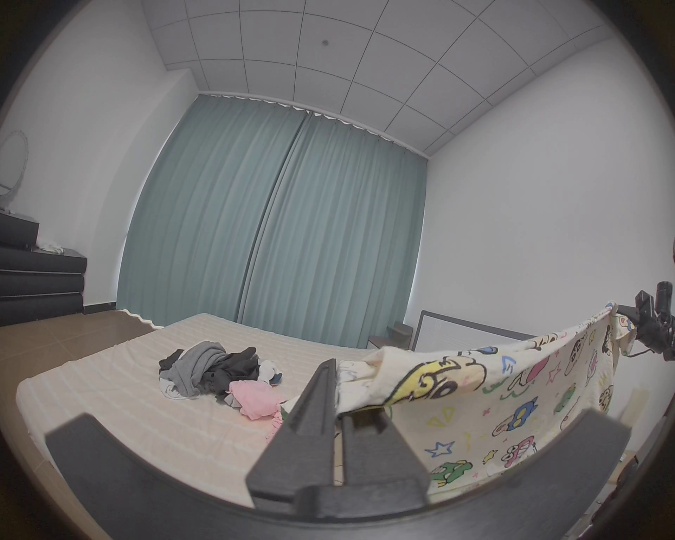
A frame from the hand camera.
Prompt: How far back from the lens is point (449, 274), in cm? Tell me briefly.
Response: The z-distance from the camera to point (449, 274) is 148.8 centimetres.

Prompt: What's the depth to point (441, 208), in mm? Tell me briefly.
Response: Measured from the camera, point (441, 208) is 1770 millimetres away.

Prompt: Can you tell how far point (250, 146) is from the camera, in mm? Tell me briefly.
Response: Point (250, 146) lies at roughly 1624 millimetres from the camera.

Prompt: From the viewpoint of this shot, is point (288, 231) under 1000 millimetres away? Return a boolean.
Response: False

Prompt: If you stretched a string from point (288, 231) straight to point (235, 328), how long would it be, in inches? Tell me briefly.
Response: Point (235, 328) lies at a distance from point (288, 231) of about 38.8 inches.

